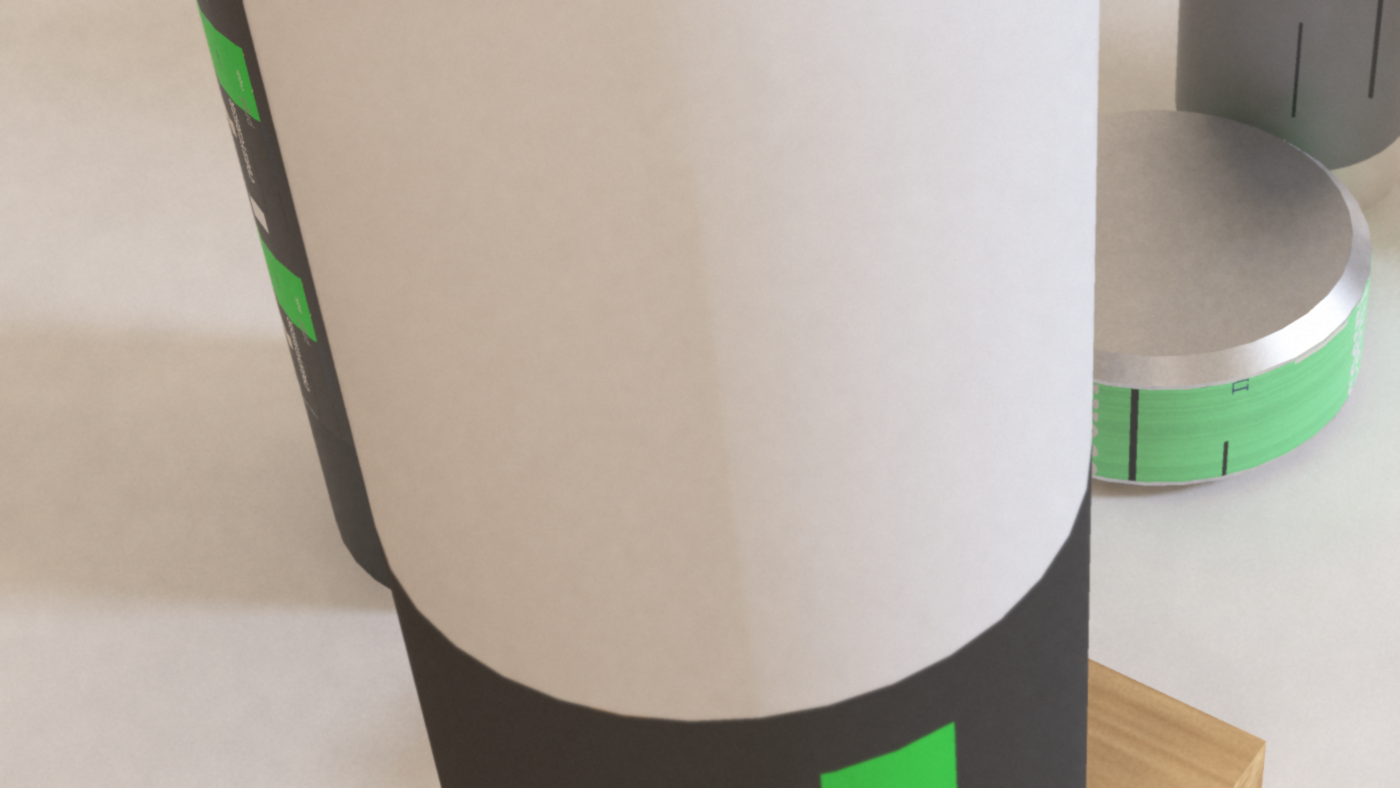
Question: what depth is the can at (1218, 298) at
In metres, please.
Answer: 0.509

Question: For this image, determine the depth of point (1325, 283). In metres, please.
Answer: 0.510

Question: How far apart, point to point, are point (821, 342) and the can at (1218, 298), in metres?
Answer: 0.272

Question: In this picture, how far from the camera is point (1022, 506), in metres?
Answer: 0.288

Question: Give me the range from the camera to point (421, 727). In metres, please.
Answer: 0.494

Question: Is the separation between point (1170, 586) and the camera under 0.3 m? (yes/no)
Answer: no

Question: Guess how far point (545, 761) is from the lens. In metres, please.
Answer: 0.304

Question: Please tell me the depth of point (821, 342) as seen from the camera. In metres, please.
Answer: 0.253

